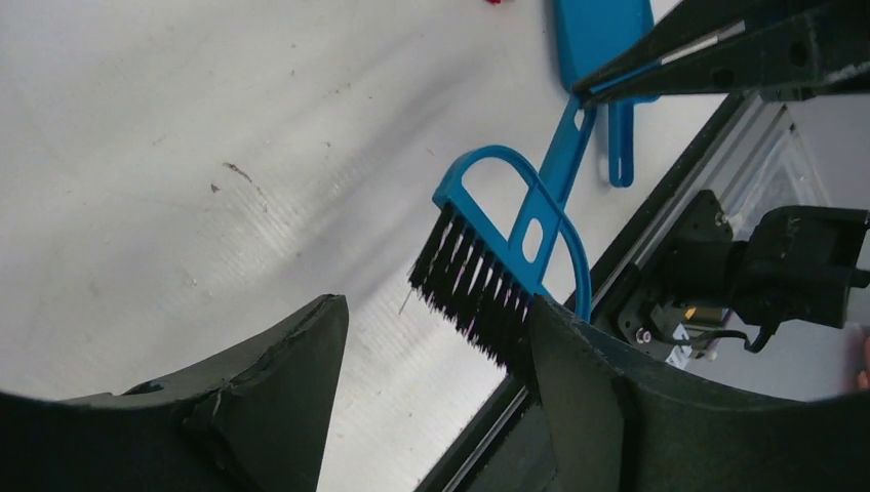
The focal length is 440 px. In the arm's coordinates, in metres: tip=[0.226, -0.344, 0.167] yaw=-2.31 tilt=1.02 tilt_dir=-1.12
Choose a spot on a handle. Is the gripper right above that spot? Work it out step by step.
Handle: pixel (624, 169)
Where the gripper would land: (323, 287)
Error right in the picture ~ 0.252 m
Error up in the picture ~ 0.098 m
Picture right, in the arm's axes = (cos(yaw), sin(yaw)) = (cos(-2.31), sin(-2.31)) = (-0.674, -0.739)
Picture up, in the arm's axes = (-sin(yaw), cos(yaw)) = (0.739, -0.674)
Move = error right * picture right + error up * picture up = 0.252 * (-0.674, -0.739) + 0.098 * (0.739, -0.674) = (-0.097, -0.252) m
Goal = tip + move = (0.226, -0.344) + (-0.097, -0.252) = (0.129, -0.596) m
Distance to move = sqrt((-0.097)**2 + (-0.252)**2) = 0.270 m
Lined up (within 0.02 m)? 0.270 >= 0.02, so no
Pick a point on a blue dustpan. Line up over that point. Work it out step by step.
Blue dustpan: pixel (602, 26)
Where the gripper would land: (323, 287)
Error right in the picture ~ 0.241 m
Error up in the picture ~ 0.230 m
Picture right, in the arm's axes = (cos(yaw), sin(yaw)) = (cos(-2.31), sin(-2.31)) = (-0.674, -0.739)
Picture up, in the arm's axes = (-sin(yaw), cos(yaw)) = (0.739, -0.674)
Move = error right * picture right + error up * picture up = 0.241 * (-0.674, -0.739) + 0.230 * (0.739, -0.674) = (0.008, -0.333) m
Goal = tip + move = (0.226, -0.344) + (0.008, -0.333) = (0.234, -0.677) m
Distance to move = sqrt(0.008**2 + (-0.333)**2) = 0.333 m
Lined up to begin with (within 0.02 m)? 0.333 >= 0.02, so no
